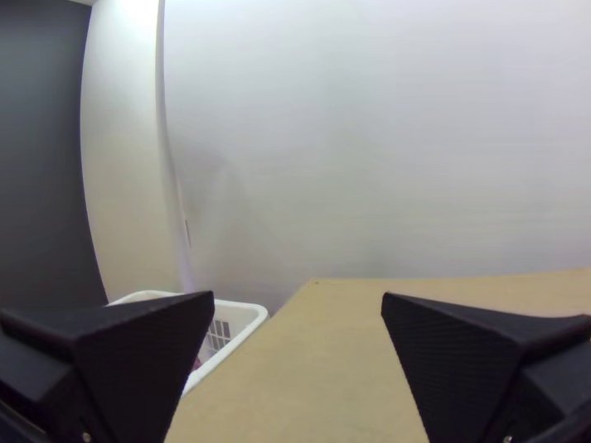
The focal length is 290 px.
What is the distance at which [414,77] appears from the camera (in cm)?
51.5

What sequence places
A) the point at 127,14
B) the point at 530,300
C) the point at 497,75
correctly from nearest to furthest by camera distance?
the point at 530,300 < the point at 497,75 < the point at 127,14

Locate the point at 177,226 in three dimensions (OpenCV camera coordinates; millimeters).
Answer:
(-348, 14, 797)

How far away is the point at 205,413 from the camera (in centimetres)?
23.4

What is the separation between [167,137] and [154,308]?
810 millimetres

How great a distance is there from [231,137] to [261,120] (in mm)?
90

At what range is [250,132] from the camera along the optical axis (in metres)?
0.657

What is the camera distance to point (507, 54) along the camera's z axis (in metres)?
0.417

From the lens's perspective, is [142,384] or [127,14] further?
[127,14]

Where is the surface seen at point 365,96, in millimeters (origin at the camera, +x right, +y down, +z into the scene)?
(150, -269, 560)

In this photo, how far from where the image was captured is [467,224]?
0.537 metres

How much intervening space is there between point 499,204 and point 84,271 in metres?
1.403

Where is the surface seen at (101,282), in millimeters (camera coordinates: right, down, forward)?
(-838, 260, 1009)

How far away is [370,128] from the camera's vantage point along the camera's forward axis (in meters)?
0.574

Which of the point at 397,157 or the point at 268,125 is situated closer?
the point at 397,157

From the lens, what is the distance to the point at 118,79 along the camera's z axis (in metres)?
0.771

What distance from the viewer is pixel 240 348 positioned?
363mm

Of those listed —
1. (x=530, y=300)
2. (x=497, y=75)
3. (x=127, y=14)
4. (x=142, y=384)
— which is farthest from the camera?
(x=127, y=14)

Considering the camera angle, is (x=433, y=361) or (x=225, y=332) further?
(x=225, y=332)

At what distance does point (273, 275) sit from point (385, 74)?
1.796 feet

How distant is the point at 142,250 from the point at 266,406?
787 mm

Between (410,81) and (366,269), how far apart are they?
43.3cm

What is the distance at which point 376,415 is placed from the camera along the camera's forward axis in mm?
212
